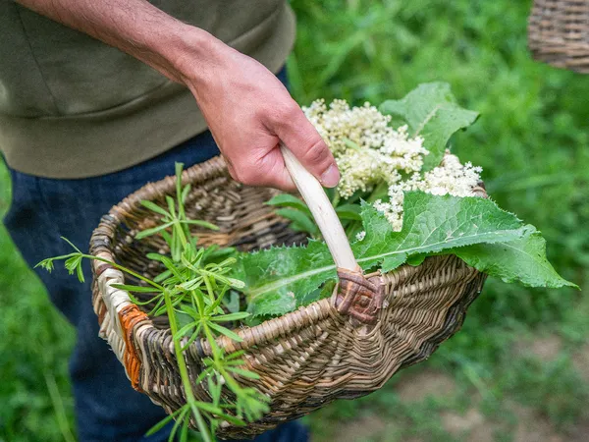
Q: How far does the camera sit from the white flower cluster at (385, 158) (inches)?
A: The white flower cluster at (385, 158) sits about 42.8 in away.
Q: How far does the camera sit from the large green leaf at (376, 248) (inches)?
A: The large green leaf at (376, 248) sits about 39.6 in away.
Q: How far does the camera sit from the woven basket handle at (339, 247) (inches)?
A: The woven basket handle at (339, 247) sits about 36.6 in away.
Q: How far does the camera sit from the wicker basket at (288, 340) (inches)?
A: The wicker basket at (288, 340) sits about 36.1 in away.
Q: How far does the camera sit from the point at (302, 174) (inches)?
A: The point at (302, 174) sits about 38.0 in away.
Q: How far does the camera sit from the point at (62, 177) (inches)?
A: The point at (62, 177) sits about 46.1 in away.
